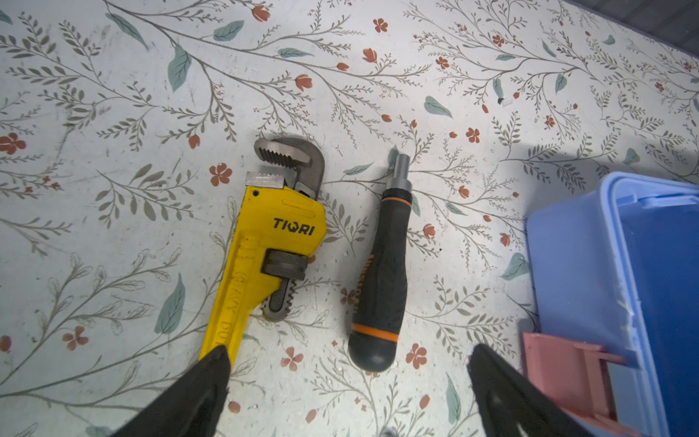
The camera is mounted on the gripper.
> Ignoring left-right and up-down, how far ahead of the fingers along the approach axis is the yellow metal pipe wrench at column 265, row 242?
The yellow metal pipe wrench at column 265, row 242: 7.7 cm.
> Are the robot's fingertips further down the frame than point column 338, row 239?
Yes.
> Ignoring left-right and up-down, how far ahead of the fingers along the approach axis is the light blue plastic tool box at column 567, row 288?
The light blue plastic tool box at column 567, row 288: 8.6 cm.
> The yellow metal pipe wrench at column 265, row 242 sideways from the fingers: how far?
5.4 cm left, more or less.
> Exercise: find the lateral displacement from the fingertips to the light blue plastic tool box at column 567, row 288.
I'd say 17.3 cm right.
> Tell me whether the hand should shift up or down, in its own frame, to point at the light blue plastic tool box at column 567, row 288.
For pointing at the light blue plastic tool box at column 567, row 288, the required vertical shift in the gripper's frame is down.
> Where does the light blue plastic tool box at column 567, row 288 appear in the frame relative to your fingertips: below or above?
In the frame, the light blue plastic tool box at column 567, row 288 is above the fingertips.
